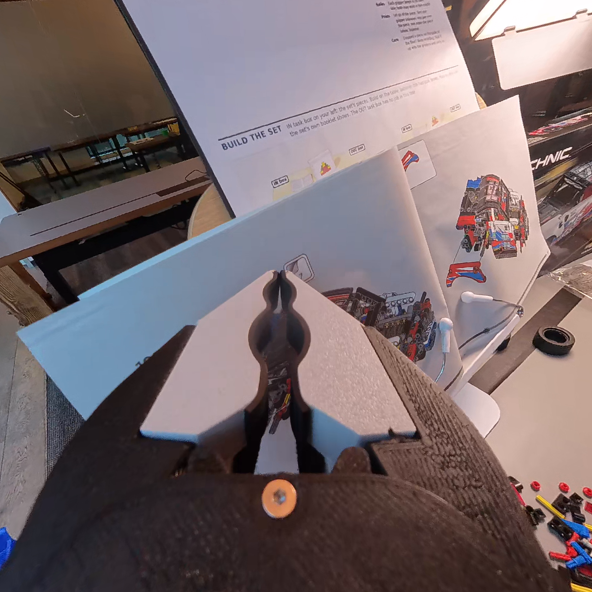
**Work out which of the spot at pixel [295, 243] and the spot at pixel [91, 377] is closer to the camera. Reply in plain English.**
Comparing the spot at pixel [295, 243] with the spot at pixel [91, 377], the nearer to the camera is the spot at pixel [91, 377].

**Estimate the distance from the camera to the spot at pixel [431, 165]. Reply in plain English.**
From where the picture was taken, the spot at pixel [431, 165] is about 23.8 cm away.

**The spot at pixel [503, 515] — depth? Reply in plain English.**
By my estimate, the spot at pixel [503, 515] is 5.4 cm from the camera.

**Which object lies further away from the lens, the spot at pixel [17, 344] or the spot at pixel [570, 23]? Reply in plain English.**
Comparing how far the spot at pixel [17, 344] and the spot at pixel [570, 23] are from the camera, the farther is the spot at pixel [17, 344].

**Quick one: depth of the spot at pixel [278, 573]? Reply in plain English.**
Looking through the camera, the spot at pixel [278, 573] is about 4.1 cm away.

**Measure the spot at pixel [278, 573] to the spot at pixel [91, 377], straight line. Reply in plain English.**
In the real scene, the spot at pixel [278, 573] and the spot at pixel [91, 377] are separated by 12.4 cm, point to point.

